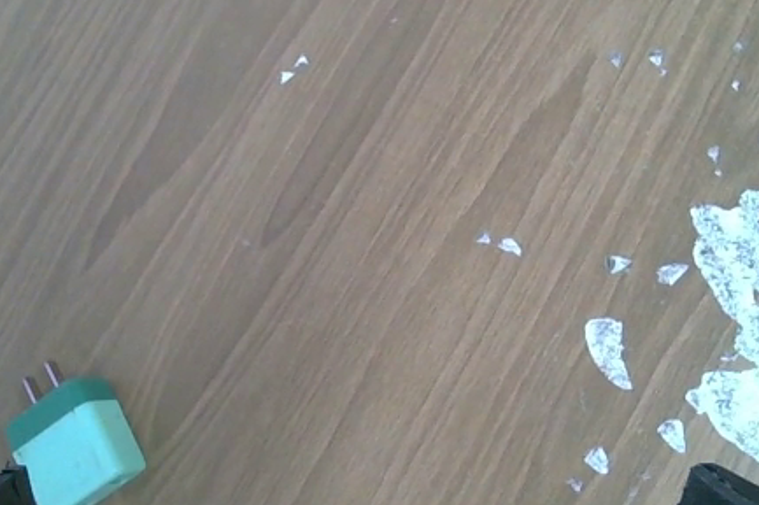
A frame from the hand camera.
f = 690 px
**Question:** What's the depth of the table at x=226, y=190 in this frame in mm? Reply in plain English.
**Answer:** I'd estimate 302 mm.

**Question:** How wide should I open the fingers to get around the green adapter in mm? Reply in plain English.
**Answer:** About 46 mm.

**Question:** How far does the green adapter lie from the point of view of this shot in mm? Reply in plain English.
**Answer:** Approximately 271 mm.

